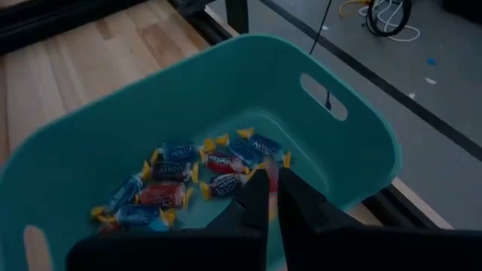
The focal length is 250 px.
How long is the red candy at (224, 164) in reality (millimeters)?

33

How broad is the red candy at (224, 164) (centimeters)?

1.6

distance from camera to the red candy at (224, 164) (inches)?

7.8

